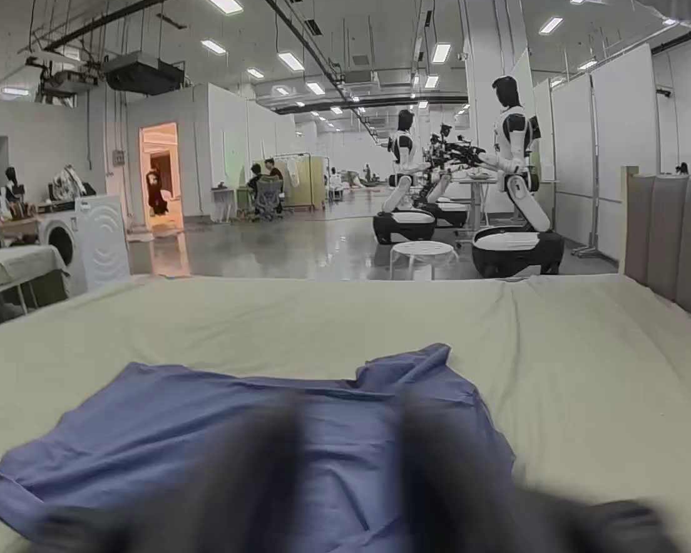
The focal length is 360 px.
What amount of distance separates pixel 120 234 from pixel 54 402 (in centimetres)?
277.7

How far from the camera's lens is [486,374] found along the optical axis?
1.912 ft

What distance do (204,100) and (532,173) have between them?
6.856 meters

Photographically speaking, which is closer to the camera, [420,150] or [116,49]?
[420,150]

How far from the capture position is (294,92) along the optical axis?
26.231 ft

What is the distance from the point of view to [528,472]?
0.354 m

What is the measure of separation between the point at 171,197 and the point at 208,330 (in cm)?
796.7

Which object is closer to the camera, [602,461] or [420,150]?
[602,461]

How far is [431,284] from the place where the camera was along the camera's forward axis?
1.143 m

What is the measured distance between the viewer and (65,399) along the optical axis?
1.614 ft

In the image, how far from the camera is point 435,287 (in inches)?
43.68

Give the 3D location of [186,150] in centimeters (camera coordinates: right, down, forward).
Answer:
(-353.4, -271.8, 702.3)

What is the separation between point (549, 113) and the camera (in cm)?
360.5

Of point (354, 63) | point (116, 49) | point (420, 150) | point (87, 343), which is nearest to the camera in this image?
point (87, 343)

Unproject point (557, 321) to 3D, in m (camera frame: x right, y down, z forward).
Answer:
(0.502, 0.116, 0.751)

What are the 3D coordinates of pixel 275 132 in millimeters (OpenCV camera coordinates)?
(-1685, -3428, 7961)

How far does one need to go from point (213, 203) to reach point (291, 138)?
8.044 feet

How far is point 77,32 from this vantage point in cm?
372.0

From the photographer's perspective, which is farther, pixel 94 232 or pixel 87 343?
pixel 94 232

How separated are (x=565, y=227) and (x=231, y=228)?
5586mm

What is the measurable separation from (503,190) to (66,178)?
3.571 metres

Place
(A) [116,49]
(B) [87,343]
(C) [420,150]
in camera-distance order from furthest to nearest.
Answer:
(A) [116,49], (C) [420,150], (B) [87,343]

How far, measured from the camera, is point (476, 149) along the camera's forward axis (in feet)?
7.492
